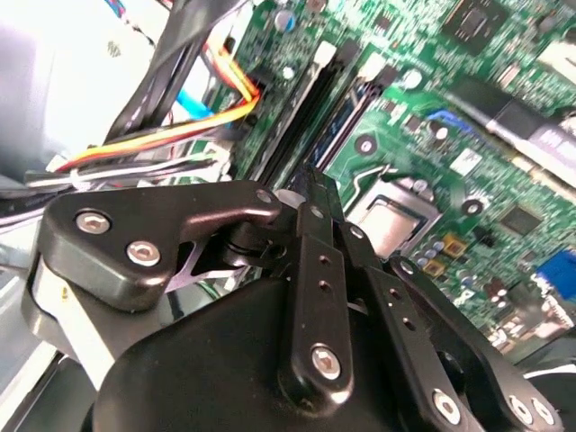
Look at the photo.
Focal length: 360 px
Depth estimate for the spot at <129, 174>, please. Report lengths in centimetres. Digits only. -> 14.9
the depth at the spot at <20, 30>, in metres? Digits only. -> 0.186
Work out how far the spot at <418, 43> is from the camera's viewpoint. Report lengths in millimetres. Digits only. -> 162
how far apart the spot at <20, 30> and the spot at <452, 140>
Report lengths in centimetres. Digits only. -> 23.4
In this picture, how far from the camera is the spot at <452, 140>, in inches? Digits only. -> 7.3
